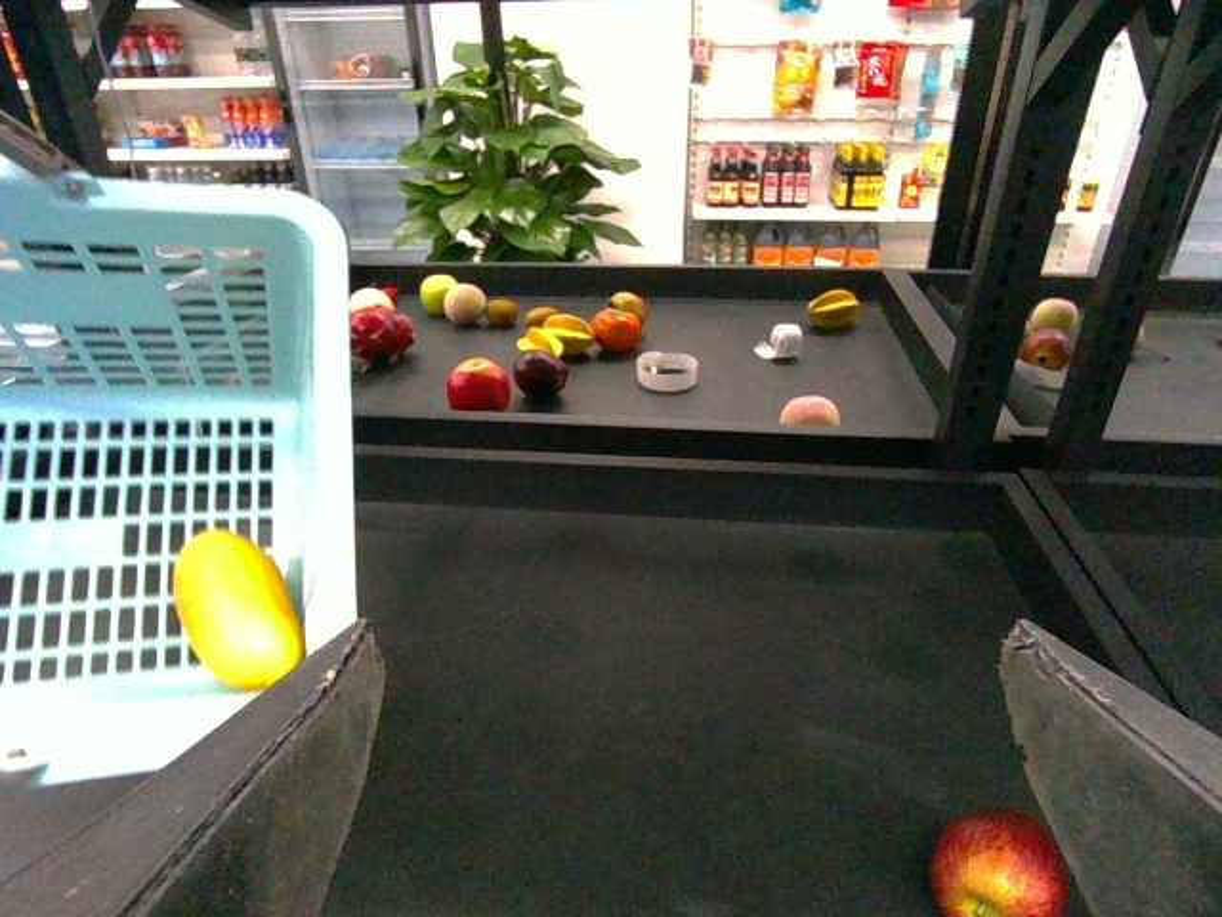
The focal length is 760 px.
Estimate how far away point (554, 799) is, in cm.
58.0
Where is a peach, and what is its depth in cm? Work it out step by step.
Position in the image: (808, 413)
Edges: (781, 411), (839, 411)
Span in the image = 839 - 781 = 58 px
Physical span ≈ 7.6 cm
Distance from the camera = focal length * physical span / span in the image = 760 * 7.6 / 58 = 99.6 cm
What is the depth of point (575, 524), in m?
0.890
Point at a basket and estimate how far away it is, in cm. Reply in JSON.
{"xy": [193, 480], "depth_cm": 48.9}
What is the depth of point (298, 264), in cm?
39.5
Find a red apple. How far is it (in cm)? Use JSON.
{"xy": [999, 868], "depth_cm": 46.2}
